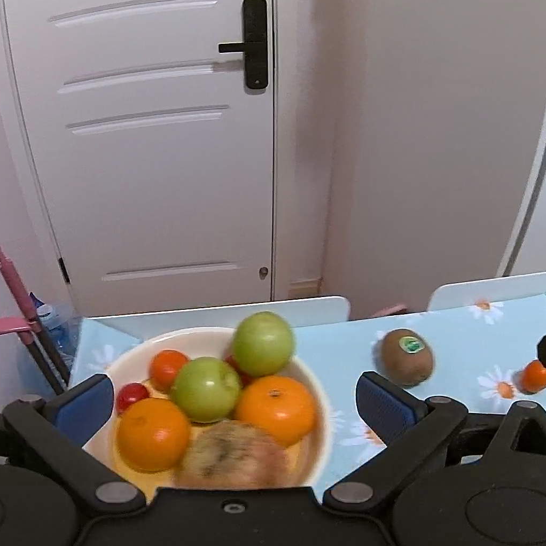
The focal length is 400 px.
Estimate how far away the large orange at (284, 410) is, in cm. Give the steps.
Physical size ~ 6.2 cm
Opposite edges: (245, 387), (313, 427)
Size in the image = sqrt((313 - 245)**2 + (427 - 387)**2) = 79 px
Depth = focal length * physical size / size in the image = 400 * 6.2 / 79 = 31.4 cm
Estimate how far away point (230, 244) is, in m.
1.399
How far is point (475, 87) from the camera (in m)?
0.485
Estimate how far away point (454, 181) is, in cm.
60.5
